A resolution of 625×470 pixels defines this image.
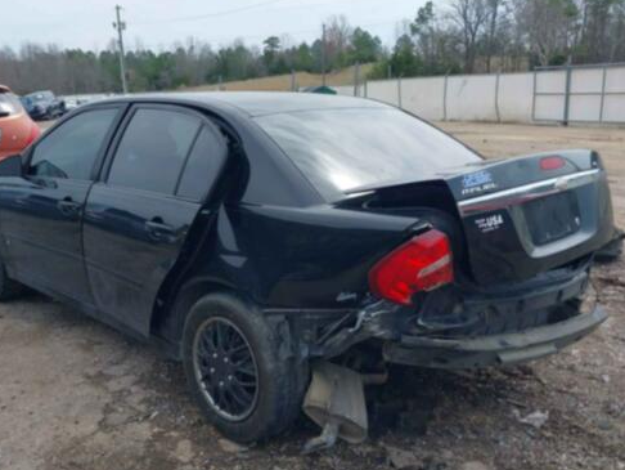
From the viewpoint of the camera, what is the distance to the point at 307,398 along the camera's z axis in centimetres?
278

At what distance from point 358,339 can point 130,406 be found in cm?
152

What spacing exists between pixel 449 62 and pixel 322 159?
57.5 m

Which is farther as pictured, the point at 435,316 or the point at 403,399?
the point at 403,399

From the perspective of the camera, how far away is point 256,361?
2.74 m

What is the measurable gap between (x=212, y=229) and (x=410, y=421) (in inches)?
53.5

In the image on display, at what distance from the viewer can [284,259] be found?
2.64 meters

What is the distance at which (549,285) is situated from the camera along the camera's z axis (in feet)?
9.54

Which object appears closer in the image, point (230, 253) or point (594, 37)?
point (230, 253)

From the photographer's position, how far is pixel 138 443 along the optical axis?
2.97 meters

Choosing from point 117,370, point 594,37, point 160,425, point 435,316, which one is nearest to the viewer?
point 435,316

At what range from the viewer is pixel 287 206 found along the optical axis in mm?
2700

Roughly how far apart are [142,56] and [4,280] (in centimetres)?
7956

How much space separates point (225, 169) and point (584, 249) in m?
1.72

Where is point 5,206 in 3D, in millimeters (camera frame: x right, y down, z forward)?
(-2258, -208, 4405)

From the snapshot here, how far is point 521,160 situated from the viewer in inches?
108

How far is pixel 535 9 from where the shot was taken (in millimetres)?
58515

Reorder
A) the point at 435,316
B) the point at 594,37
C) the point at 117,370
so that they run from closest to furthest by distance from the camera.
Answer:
the point at 435,316
the point at 117,370
the point at 594,37

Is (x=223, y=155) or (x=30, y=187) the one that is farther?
(x=30, y=187)

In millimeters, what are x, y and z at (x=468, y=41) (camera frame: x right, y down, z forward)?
(15509, -19221, 61993)

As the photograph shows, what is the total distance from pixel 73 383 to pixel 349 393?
1795mm

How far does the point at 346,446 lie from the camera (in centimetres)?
292

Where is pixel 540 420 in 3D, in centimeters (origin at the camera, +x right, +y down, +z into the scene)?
(113, 92, 313)
